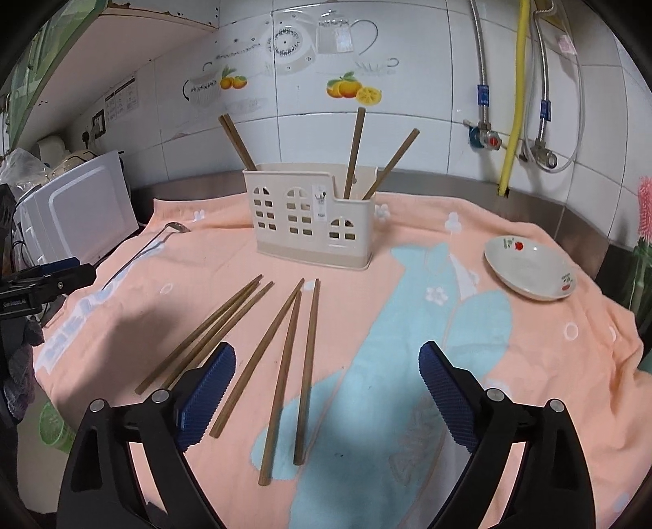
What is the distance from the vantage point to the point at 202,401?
2.85 inches

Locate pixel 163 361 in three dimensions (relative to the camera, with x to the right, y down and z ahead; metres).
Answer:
(-0.187, 0.098, 0.234)

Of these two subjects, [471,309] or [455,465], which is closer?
[455,465]

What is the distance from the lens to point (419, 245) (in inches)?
16.64

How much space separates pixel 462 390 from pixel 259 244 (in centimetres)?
38.9

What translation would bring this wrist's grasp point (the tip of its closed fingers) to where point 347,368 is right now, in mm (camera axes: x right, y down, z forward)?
(21, 54, 106)

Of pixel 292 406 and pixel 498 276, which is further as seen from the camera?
pixel 498 276

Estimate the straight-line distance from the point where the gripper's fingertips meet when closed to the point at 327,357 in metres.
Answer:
0.13

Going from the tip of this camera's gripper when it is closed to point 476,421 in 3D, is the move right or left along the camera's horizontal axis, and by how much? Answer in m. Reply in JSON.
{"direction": "right", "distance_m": 0.045}

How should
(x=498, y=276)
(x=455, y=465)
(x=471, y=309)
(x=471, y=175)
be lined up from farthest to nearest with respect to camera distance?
(x=471, y=175) > (x=498, y=276) > (x=471, y=309) > (x=455, y=465)

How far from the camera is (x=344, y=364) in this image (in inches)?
9.43

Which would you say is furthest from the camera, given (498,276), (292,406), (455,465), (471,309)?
(498,276)

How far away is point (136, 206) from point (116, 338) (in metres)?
0.51

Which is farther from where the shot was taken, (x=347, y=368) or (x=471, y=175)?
(x=471, y=175)

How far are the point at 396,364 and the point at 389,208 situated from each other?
310mm

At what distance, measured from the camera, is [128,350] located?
241 millimetres

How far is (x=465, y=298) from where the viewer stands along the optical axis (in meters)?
0.30

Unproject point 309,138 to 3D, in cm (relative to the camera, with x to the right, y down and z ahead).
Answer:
(-2.9, -26.8, 43.1)

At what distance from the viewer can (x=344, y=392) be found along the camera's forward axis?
8.38 inches

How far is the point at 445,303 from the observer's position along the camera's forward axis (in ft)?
0.99

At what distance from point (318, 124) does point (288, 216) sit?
212mm

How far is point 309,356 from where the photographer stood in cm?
24.6

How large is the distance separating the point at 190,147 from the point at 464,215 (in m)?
0.62

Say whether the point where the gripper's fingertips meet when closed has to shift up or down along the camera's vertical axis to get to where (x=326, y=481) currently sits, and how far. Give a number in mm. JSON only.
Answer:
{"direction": "down", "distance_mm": 120}

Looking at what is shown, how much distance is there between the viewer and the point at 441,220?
436mm

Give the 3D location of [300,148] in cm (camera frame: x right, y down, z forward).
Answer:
(-4.8, -25.3, 44.6)

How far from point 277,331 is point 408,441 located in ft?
0.59
